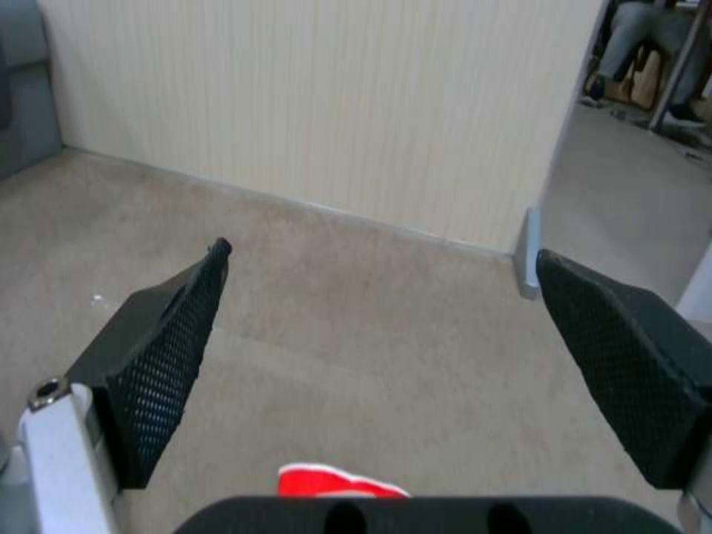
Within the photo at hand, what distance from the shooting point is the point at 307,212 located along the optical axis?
37.31 inches

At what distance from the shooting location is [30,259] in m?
0.673

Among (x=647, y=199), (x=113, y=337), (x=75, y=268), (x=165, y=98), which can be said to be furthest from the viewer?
(x=647, y=199)

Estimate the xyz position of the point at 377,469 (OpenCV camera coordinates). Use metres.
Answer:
(0.028, 0.205, 0.487)

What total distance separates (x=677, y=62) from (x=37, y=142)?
138.19 inches

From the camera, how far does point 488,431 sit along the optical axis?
555 mm

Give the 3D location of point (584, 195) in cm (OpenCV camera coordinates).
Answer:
(87.1, -20.6, 138.1)

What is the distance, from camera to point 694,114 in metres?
2.624

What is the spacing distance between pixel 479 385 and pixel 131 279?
648 millimetres

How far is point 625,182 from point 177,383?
1.970 m

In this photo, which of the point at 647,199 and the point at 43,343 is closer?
the point at 43,343

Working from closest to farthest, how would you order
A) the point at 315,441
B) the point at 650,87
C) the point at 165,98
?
1. the point at 315,441
2. the point at 165,98
3. the point at 650,87

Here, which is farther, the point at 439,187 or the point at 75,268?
the point at 439,187

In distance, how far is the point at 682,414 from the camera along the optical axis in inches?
2.76

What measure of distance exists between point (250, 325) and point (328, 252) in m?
0.255

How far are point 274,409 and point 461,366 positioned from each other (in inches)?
12.97

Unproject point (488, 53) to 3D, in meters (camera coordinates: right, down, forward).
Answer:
(0.286, -0.348, 0.785)

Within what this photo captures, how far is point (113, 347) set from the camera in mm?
80

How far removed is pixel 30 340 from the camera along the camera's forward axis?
1.803 ft

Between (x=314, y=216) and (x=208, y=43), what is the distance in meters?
0.391

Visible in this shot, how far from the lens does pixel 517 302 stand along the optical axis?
2.662 ft

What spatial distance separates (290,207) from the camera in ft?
3.123

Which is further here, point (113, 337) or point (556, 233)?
point (556, 233)
